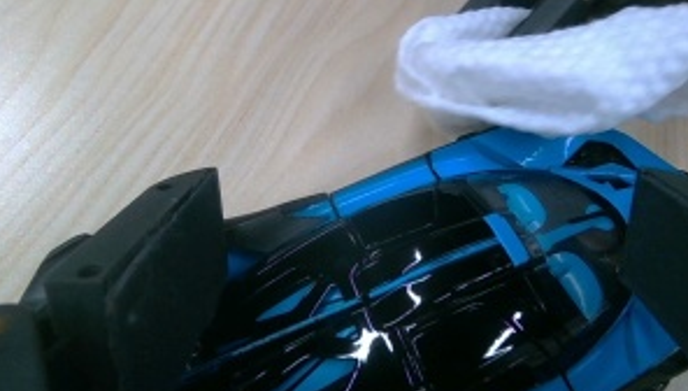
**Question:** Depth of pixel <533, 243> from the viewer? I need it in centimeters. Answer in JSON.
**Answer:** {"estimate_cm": 9.9}

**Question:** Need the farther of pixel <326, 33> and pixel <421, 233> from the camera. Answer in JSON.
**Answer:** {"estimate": "pixel <326, 33>"}

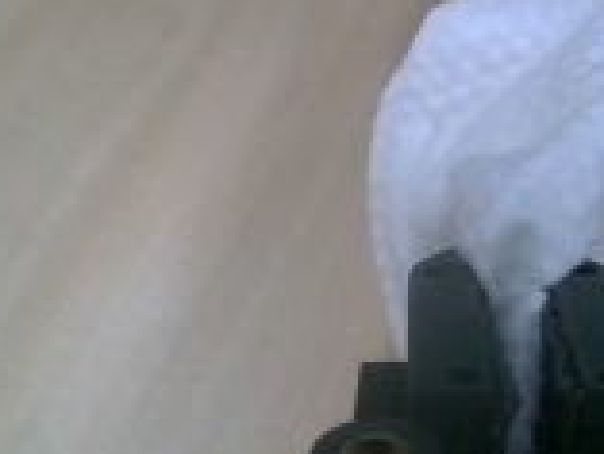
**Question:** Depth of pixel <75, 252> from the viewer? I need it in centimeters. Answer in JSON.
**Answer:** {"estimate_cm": 17.5}

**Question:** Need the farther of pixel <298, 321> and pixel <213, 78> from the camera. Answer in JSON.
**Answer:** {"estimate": "pixel <213, 78>"}

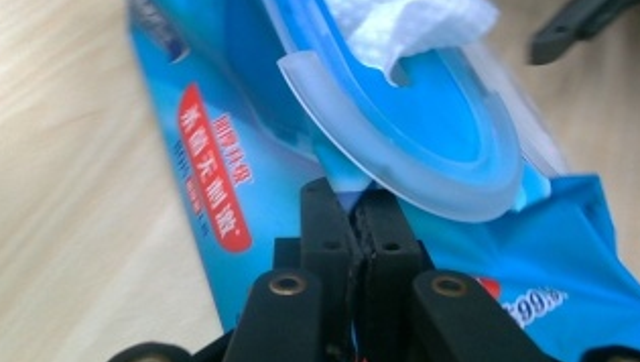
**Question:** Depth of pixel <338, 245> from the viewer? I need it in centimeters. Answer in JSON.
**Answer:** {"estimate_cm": 8.2}

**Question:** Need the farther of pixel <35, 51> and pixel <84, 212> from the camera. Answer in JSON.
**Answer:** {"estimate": "pixel <35, 51>"}

